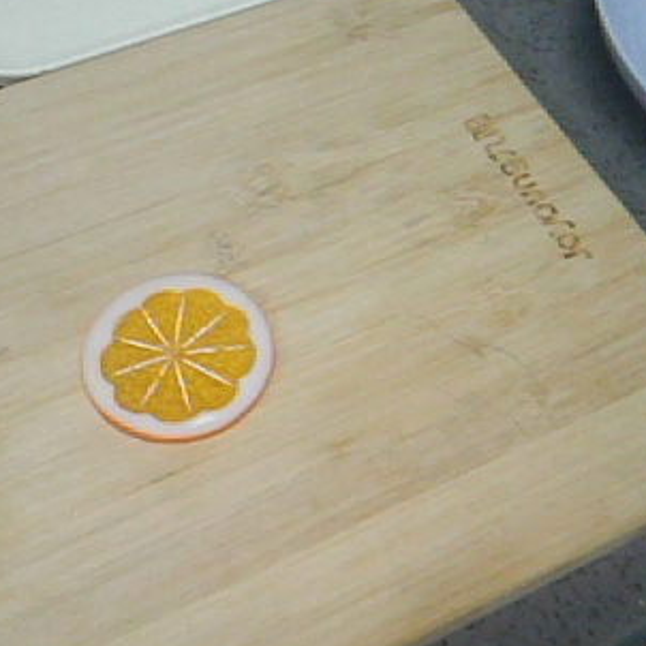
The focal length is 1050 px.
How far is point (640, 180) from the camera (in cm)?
37.8
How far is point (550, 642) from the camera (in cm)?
28.9
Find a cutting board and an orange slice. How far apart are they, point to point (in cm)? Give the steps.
Cutting board: pixel (501, 390), depth ≈ 31.6 cm
Orange slice: pixel (178, 347), depth ≈ 31.7 cm
Gap in the image plane ≈ 9.8 cm
Depth gap = 31.7 - 31.6 = 0.1 cm
Total distance = √(gap in the image plane² + depth gap²) = √(9.8² + 0.1²) = 9.8 cm
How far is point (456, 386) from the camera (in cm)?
31.7
